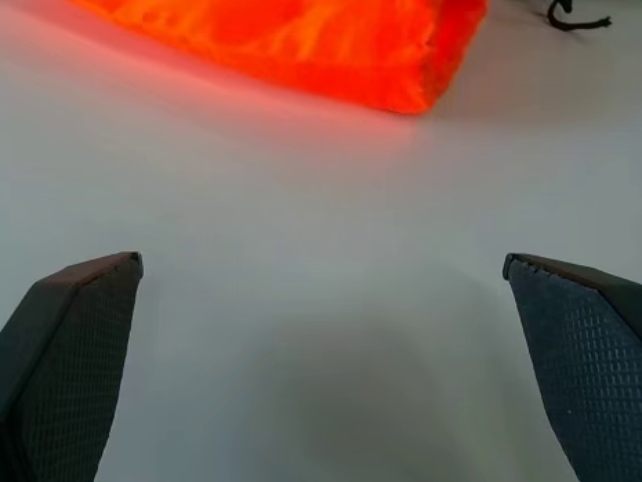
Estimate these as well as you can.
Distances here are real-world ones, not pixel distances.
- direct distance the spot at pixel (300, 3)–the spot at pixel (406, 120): 5.0 centimeters
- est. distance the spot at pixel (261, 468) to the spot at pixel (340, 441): 1.6 centimeters
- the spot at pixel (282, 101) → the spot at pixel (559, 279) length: 11.5 centimeters
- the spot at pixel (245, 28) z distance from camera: 17.1 centimeters
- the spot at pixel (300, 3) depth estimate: 17.2 centimeters
